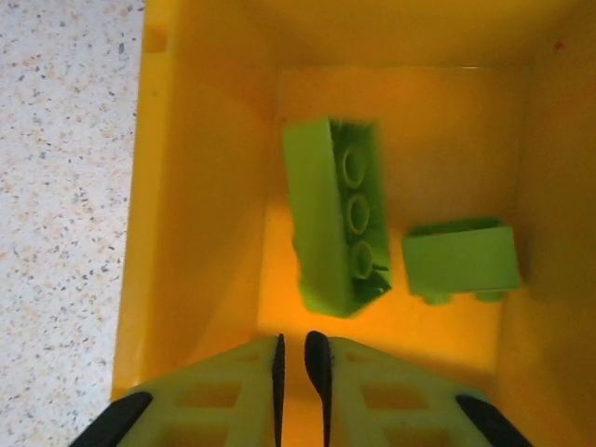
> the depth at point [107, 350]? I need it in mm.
Approximately 180 mm
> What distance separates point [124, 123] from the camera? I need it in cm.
Approximately 17.7 cm
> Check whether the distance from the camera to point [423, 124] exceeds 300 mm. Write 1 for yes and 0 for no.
0
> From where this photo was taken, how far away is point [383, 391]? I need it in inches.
Approximately 2.7 in
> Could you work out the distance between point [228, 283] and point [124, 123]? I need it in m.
Approximately 0.106 m
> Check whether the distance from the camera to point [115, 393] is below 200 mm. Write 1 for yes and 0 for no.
1
